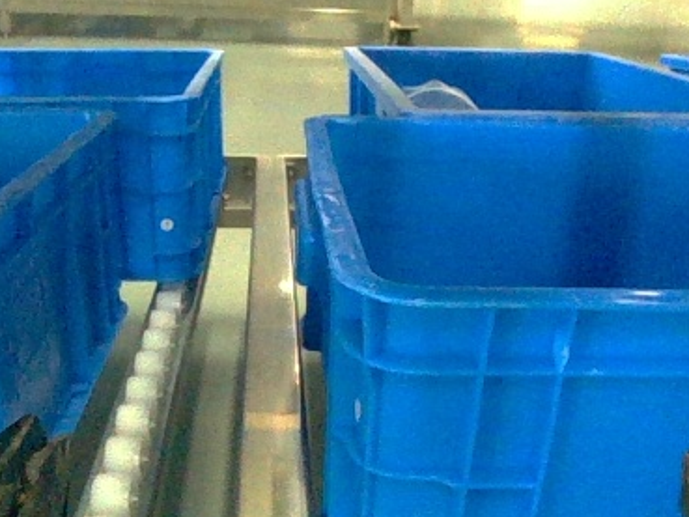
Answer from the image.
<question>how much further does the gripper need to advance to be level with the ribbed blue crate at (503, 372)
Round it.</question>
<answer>13 centimetres</answer>
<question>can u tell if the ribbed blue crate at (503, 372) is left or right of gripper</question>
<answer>Right</answer>
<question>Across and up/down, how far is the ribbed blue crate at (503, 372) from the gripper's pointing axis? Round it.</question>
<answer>Right by 6 centimetres, then down by 9 centimetres</answer>
